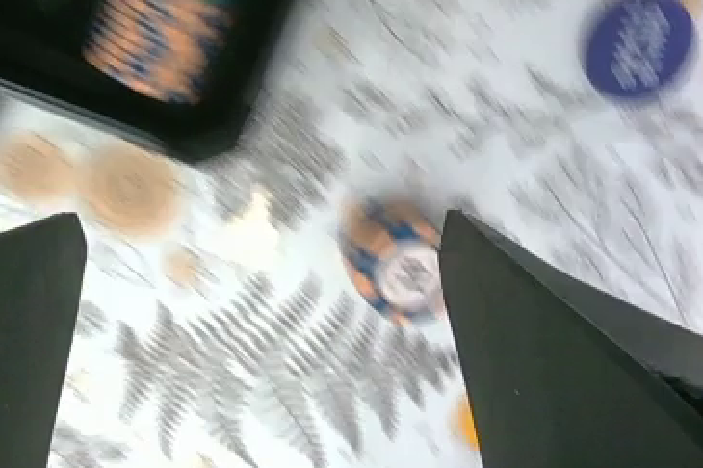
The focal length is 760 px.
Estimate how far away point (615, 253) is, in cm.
33.9
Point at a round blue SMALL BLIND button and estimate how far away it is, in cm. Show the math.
Pixel: (640, 45)
Endpoints: (586, 46), (692, 46)
Span in the image = 692 - 586 = 106 px
Physical span ≈ 4.6 cm
Distance from the camera = focal length * physical span / span in the image = 760 * 4.6 / 106 = 33.0 cm
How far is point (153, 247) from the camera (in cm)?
32.0
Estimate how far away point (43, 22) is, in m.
0.27
